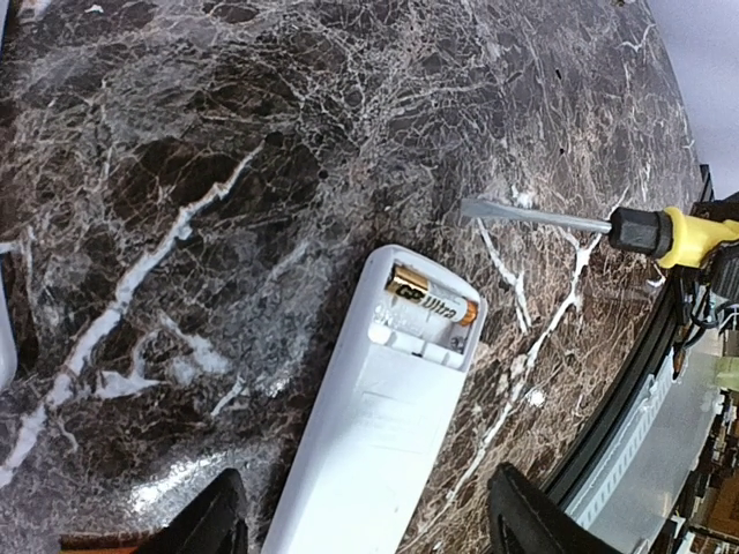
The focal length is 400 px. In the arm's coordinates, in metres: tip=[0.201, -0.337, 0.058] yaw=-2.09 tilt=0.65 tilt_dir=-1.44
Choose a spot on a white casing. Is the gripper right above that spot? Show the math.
White casing: pixel (386, 403)
Spot straight below the gripper: (320, 447)
Gap right in the image ≈ 0.024 m
Gap up in the image ≈ 0.010 m
Image right, in the arm's axes = (cos(yaw), sin(yaw)) = (cos(-2.09), sin(-2.09)) = (-0.496, -0.868)
Image up, in the arm's axes = (-sin(yaw), cos(yaw)) = (0.868, -0.496)
Move = gap right × image right + gap up × image up = 0.024 × (-0.496, -0.868) + 0.010 × (0.868, -0.496) = (-0.003, -0.026) m
Target = tip + move = (0.201, -0.337) + (-0.003, -0.026) = (0.198, -0.363) m
Distance to move = √((-0.003)² + (-0.026)²) = 0.026 m
Lined up (within 0.02 m)? 0.026 ≥ 0.02, so no
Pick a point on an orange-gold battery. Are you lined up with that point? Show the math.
Orange-gold battery: pixel (407, 283)
Spot straight below the gripper: (320, 447)
Gap right in the image ≈ 0.036 m
Gap up in the image ≈ 0.049 m
Image right, in the arm's axes = (cos(yaw), sin(yaw)) = (cos(-2.09), sin(-2.09)) = (-0.496, -0.868)
Image up, in the arm's axes = (-sin(yaw), cos(yaw)) = (0.868, -0.496)
Move = gap right × image right + gap up × image up = 0.036 × (-0.496, -0.868) + 0.049 × (0.868, -0.496) = (0.025, -0.056) m
Target = tip + move = (0.201, -0.337) + (0.025, -0.056) = (0.226, -0.393) m
Distance to move = √(0.025² + (-0.056)²) = 0.061 m
Lined up (within 0.02 m)? 0.061 ≥ 0.02, so no
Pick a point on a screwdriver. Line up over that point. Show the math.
Screwdriver: pixel (673, 237)
Spot straight below the gripper: (320, 447)
Gap right in the image ≈ 0.080 m
Gap up in the image ≈ 0.064 m
Image right, in the arm's axes = (cos(yaw), sin(yaw)) = (cos(-2.09), sin(-2.09)) = (-0.496, -0.868)
Image up, in the arm's axes = (-sin(yaw), cos(yaw)) = (0.868, -0.496)
Move = gap right × image right + gap up × image up = 0.080 × (-0.496, -0.868) + 0.064 × (0.868, -0.496) = (0.016, -0.101) m
Target = tip + move = (0.201, -0.337) + (0.016, -0.101) = (0.217, -0.438) m
Distance to move = √(0.016² + (-0.101)²) = 0.102 m
Lined up before the move (within 0.02 m)? 0.102 ≥ 0.02, so no
